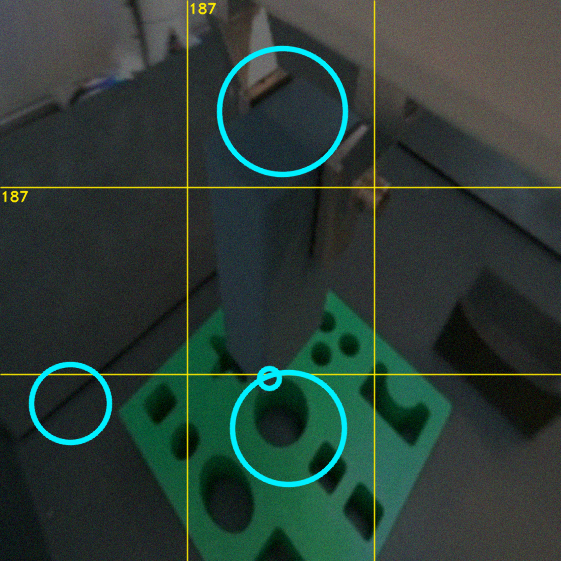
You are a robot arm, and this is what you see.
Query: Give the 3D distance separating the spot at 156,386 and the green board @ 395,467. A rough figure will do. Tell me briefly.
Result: approx 23 cm
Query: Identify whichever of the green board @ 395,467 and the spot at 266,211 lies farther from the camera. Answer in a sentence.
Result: That would be the green board @ 395,467.
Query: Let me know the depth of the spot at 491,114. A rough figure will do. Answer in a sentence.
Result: The camera is 6 cm from the spot at 491,114.
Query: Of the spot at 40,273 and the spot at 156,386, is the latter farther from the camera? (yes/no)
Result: No.
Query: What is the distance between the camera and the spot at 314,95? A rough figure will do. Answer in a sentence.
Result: That's 13 cm.
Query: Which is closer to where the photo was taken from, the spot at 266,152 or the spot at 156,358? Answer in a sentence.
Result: The spot at 266,152 sits closer.
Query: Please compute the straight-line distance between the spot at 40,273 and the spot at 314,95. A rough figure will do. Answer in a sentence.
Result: The distance is about 41 cm.
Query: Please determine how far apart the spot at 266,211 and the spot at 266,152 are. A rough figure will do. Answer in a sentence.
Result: They're about 2 cm apart.
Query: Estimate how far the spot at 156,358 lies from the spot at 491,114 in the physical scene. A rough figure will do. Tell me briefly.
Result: Approximately 41 cm.
